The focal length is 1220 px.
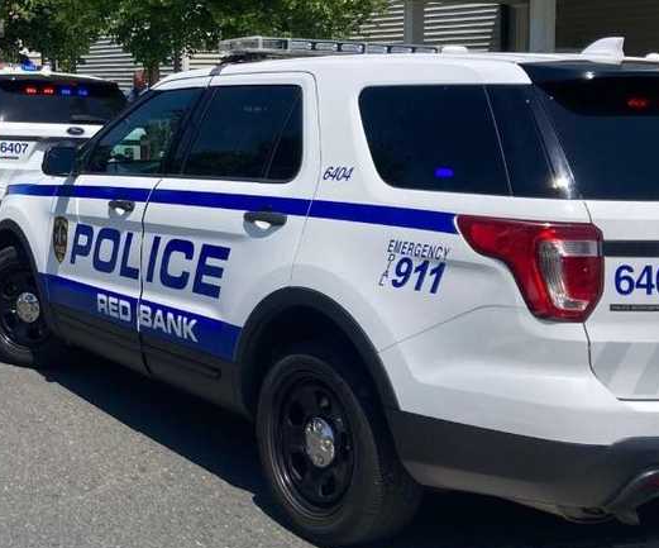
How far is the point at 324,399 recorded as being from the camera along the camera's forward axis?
186 inches

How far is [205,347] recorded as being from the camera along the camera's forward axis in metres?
5.26

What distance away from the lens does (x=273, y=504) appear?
17.1 ft

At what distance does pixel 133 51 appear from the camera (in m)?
14.1

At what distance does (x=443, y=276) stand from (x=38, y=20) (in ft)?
54.9

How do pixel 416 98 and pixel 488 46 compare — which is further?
pixel 488 46

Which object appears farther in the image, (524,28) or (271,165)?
(524,28)

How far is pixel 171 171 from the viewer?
5750 millimetres

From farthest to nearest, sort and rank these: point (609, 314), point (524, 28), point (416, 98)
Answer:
point (524, 28)
point (416, 98)
point (609, 314)

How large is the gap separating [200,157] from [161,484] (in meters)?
1.48

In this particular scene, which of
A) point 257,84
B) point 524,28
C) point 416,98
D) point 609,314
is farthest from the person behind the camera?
point 524,28

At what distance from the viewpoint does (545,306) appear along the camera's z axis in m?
3.78

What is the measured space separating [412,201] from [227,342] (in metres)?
1.24

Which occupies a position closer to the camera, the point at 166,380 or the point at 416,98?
the point at 416,98

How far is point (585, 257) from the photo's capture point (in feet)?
12.3

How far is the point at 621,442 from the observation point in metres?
3.75

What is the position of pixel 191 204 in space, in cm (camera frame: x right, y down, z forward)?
(-61, -31, 543)

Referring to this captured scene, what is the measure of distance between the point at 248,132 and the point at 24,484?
1819 mm

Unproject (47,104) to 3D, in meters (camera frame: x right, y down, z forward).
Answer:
(-2.57, -1.54, 11.22)

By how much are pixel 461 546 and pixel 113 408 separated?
8.38 ft

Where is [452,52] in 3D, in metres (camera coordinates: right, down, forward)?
(0.49, -0.88, 4.87)

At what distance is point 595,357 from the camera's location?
3764 mm

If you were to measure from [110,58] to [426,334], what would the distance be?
77.2 ft
